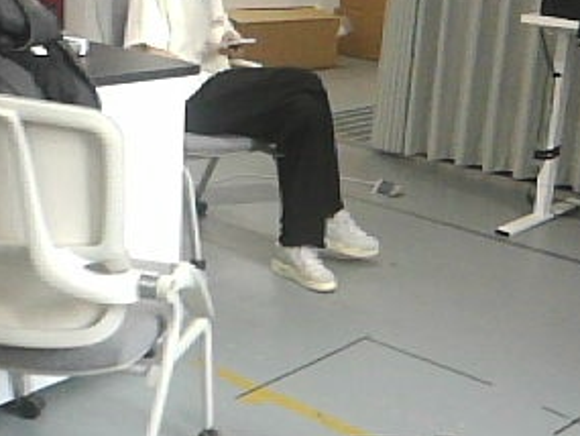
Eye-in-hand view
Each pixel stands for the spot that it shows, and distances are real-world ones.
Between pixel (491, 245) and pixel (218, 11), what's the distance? ~1.30 m.
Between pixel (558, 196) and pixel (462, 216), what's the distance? ~0.56 m.
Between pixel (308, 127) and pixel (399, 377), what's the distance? ~0.94 m.
